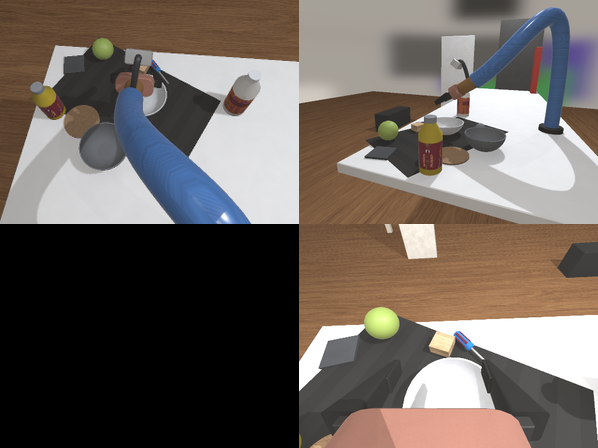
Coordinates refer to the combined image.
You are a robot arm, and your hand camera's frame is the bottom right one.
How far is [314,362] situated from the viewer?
278mm

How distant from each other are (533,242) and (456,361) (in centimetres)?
262.5

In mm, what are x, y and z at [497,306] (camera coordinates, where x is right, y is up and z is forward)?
(466, 288, 1293)

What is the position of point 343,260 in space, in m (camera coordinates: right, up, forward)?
(-1.530, 1.098, 1.963)

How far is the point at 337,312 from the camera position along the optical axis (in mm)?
1342

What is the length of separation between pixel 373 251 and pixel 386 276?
79.0cm

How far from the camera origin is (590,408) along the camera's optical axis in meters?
0.210

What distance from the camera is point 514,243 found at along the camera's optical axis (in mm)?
2028

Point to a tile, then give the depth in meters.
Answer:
(340, 352), 0.282 meters

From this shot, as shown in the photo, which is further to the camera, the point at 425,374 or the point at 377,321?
the point at 377,321

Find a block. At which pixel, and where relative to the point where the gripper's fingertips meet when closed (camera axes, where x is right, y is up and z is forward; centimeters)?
(442, 344), offset (-0.5, 1.3, 12.8)

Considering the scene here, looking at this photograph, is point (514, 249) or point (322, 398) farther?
point (514, 249)

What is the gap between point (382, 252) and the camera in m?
2.046

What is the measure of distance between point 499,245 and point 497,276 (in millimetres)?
812

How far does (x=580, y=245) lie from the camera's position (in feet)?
4.455

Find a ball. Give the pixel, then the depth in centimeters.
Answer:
[381, 322], 25.4 centimeters

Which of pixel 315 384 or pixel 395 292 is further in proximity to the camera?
pixel 395 292

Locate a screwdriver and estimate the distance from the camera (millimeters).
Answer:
(465, 342), 266 millimeters

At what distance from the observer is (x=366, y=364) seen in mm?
269

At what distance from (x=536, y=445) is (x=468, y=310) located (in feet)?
3.798

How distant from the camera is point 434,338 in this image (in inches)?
10.58
